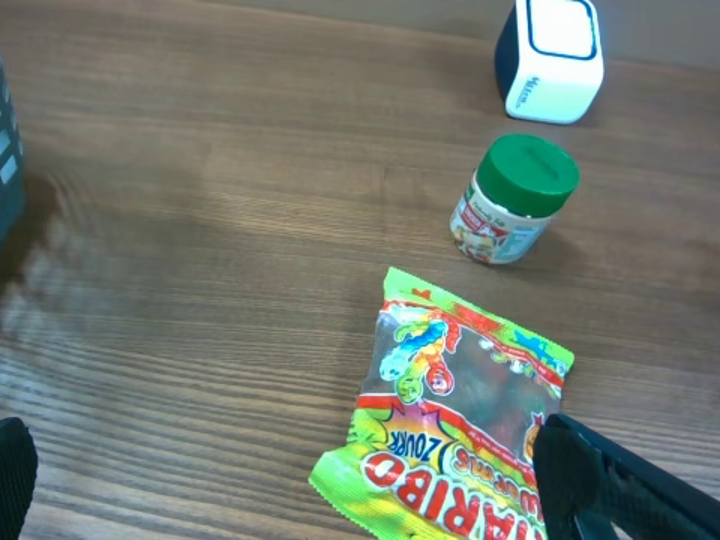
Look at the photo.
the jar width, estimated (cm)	6
